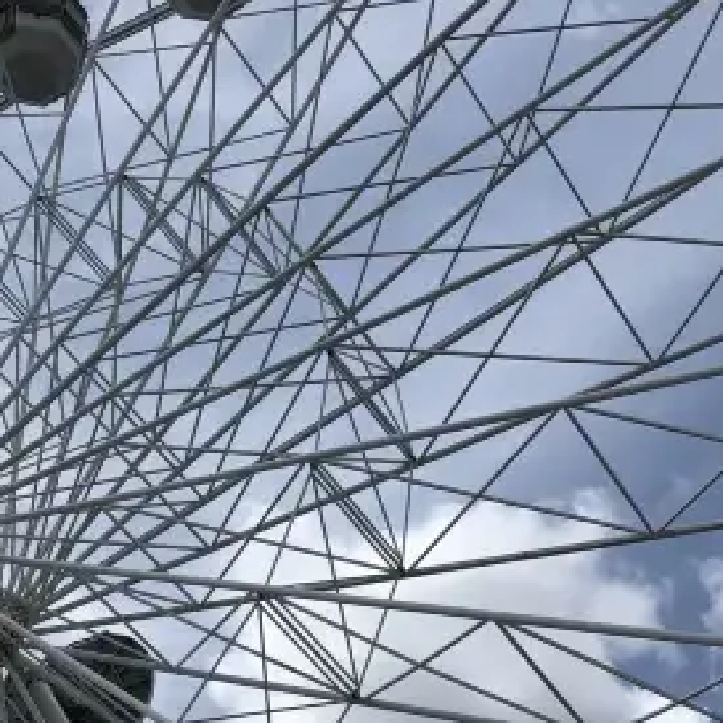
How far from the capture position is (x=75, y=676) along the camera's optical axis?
18.5m

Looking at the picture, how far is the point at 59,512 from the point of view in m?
18.1

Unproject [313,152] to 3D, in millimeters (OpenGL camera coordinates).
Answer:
(-427, 1814, -17534)

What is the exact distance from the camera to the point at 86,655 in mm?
21080

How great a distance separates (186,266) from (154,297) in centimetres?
44

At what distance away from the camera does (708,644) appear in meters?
14.8

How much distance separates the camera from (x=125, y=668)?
71.8 ft

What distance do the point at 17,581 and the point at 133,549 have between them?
51.0 inches

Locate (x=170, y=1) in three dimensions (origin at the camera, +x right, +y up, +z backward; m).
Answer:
(-2.19, 4.10, -22.98)

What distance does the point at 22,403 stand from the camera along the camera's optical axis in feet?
62.5

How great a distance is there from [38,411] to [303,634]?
330 centimetres

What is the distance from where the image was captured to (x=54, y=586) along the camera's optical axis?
64.1ft

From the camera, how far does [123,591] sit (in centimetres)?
1955

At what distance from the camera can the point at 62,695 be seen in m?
19.9

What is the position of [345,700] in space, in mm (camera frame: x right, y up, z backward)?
(-141, -3185, -18490)
